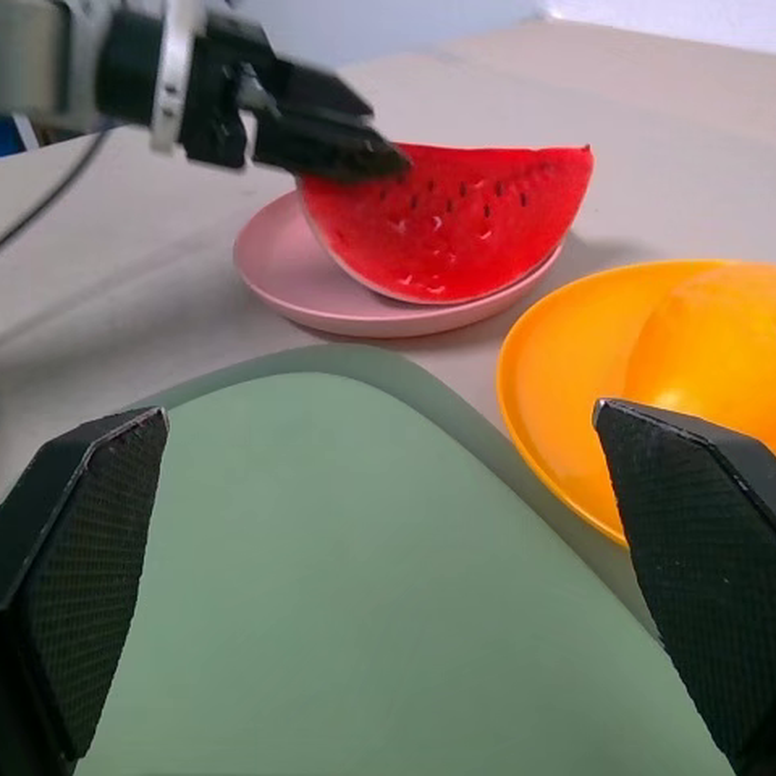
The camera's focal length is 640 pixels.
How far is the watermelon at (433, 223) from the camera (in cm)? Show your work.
True size: about 13.2 cm
Edge pixels: (308, 221), (569, 226)
Size in pixels = sqrt((569 - 308)^2 + (226 - 221)^2) = 261 px
Depth = focal length * true size / size in pixels = 640 * 13.2 / 261 = 32.4 cm
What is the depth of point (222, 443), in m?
0.283
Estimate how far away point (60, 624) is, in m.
0.064
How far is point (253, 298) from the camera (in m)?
0.374
